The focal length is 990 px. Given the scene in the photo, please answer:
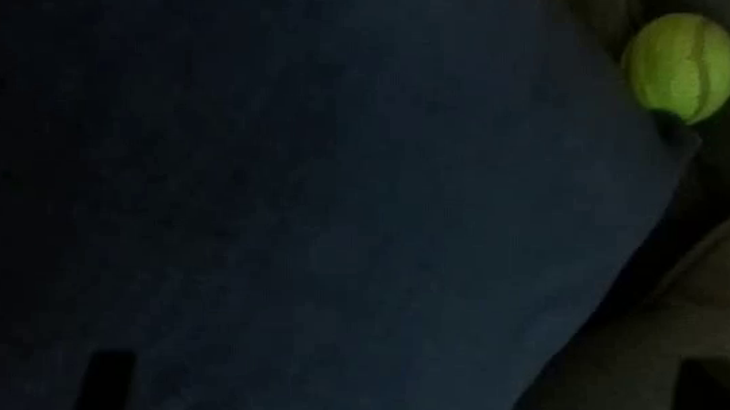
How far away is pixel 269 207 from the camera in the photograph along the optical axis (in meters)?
0.292

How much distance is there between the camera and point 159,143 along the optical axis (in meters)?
0.265

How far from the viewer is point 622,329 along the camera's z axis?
55.1 centimetres

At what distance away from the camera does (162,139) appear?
26.5 cm

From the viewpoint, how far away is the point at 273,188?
291 millimetres

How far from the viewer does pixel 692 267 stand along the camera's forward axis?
568 mm
